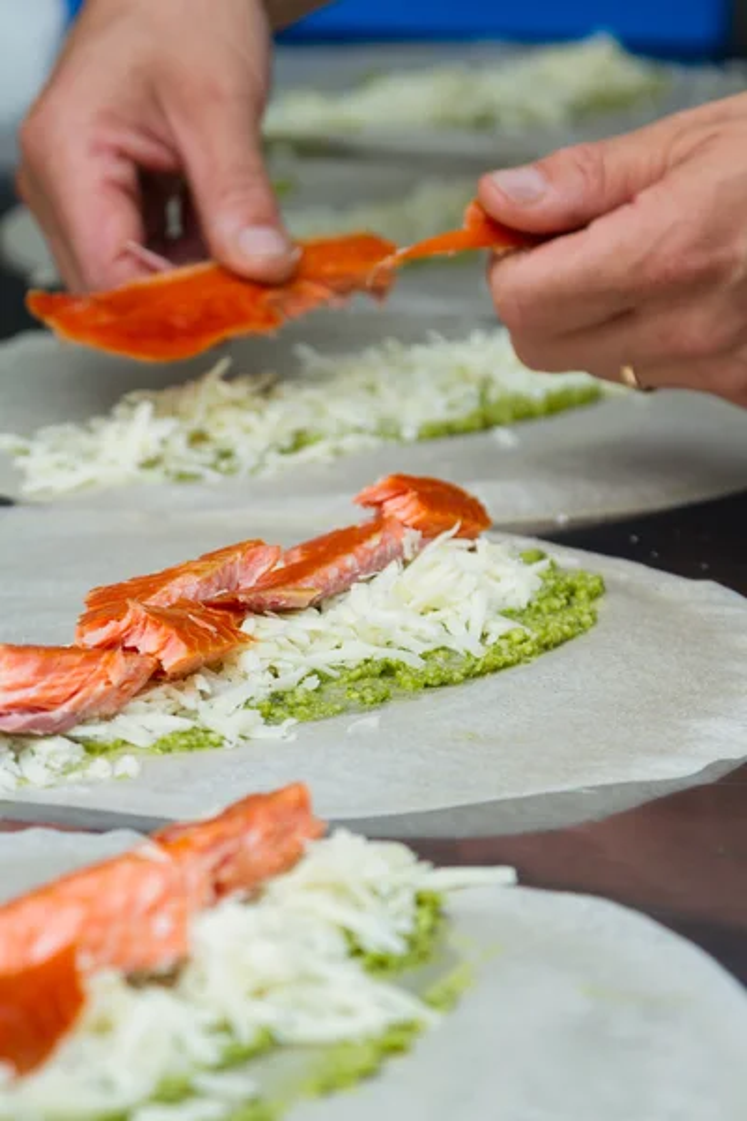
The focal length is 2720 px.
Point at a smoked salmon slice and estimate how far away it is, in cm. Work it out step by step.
Location: (243, 301)
Endpoints: (60, 335), (538, 238)
Size in the image = sqrt((538 - 60)**2 + (335 - 238)**2) = 488 px
Physical size ~ 15.0 cm
Depth = focal length * physical size / size in the image = 2720 * 15.0 / 488 = 83.6 cm
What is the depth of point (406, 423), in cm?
85.9
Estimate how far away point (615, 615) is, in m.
0.70
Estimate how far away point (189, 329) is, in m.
0.83
